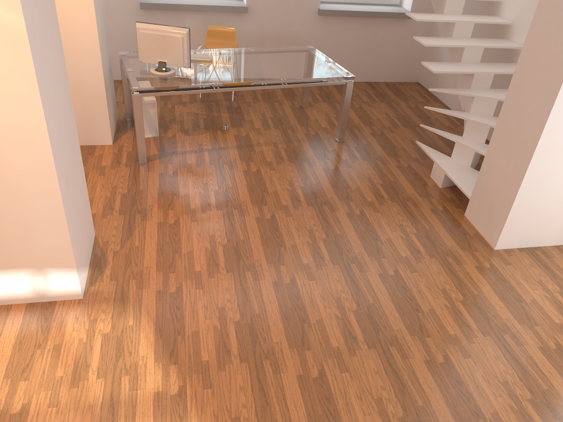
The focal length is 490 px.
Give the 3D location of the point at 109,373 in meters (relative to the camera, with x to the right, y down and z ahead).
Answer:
(-0.96, 0.92, 2.74)

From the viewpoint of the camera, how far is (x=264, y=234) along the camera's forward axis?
3.92 m

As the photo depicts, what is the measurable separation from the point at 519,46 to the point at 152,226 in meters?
4.21

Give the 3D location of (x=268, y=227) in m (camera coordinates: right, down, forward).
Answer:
(-0.11, 0.13, 4.01)

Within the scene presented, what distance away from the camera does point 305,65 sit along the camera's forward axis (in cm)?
522

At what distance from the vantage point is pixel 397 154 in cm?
530

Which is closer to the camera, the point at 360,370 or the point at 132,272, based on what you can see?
the point at 360,370

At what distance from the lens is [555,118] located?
11.0 feet

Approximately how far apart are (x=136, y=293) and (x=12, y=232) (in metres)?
0.85

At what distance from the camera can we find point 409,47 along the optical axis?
705cm

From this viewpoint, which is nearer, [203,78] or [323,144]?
[203,78]

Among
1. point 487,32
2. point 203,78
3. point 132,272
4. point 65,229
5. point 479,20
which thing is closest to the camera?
point 65,229

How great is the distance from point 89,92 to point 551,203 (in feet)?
13.7

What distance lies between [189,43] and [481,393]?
148 inches

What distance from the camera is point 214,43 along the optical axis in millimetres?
6036

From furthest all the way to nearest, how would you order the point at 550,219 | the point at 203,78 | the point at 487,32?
the point at 487,32, the point at 203,78, the point at 550,219

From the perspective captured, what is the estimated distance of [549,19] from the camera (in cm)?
329

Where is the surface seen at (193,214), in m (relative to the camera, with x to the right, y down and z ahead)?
(-0.74, 0.03, 4.08)

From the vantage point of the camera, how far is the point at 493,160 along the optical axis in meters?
3.94

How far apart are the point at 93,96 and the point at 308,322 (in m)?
3.08

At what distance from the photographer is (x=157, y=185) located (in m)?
4.40

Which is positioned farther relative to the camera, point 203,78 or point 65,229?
point 203,78

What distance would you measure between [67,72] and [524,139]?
3947 mm
